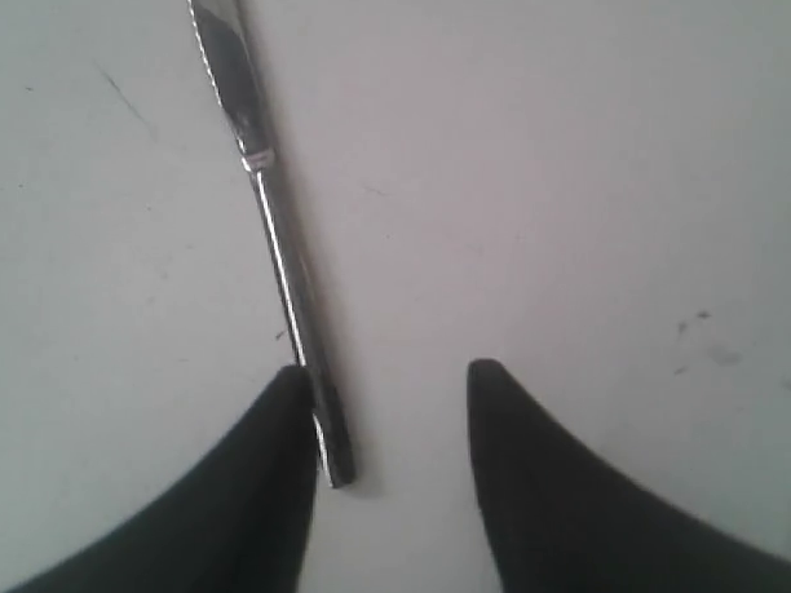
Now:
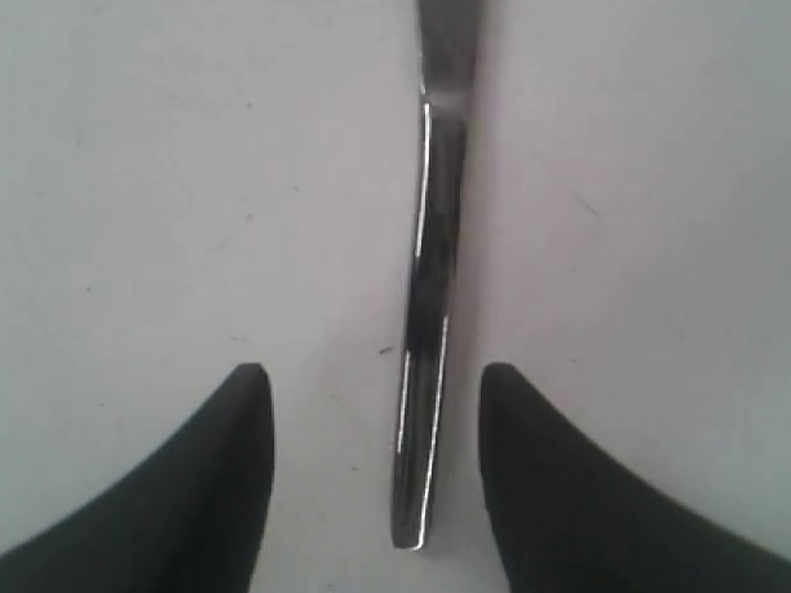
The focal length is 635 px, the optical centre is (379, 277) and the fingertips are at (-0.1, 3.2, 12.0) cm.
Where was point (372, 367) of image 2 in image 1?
[272, 350]
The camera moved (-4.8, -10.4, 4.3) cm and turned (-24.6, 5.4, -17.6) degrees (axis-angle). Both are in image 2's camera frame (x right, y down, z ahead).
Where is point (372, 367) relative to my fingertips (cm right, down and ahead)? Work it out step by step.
Match in image 1: (272, 350)
Lens distortion: small
With the camera's turn undone = (272, 350) rotated by (24.6, -5.4, 17.6) degrees = (227, 23)
Parallax in y = 23 - 367 = -344 px
Pixels from centre = 23 - 277 = -254 px
Depth = (focal length · move down - pixels from centre · move ahead) / parallax = (635 · (-10.4) - (-254) · 4.3) / (-344) = (-6604 - (-1092.2)) / (-344) = -5511.8 / (-344) = 16.0 cm
Right of the camera = (x - centre x) · depth / focal length = (372 - 379) · 16.0 / 635 = -0.2 cm
Down from the camera = (y - centre y) · depth / focal length = (367 - 277) · 16.0 / 635 = 2.3 cm
Offset = (right, down, depth) - fingertips = (-0.2, 2.3, 16.0) - (-0.1, 3.2, 12.0) = (-0.1, -0.9, 4.0) cm
Between the fingers? no
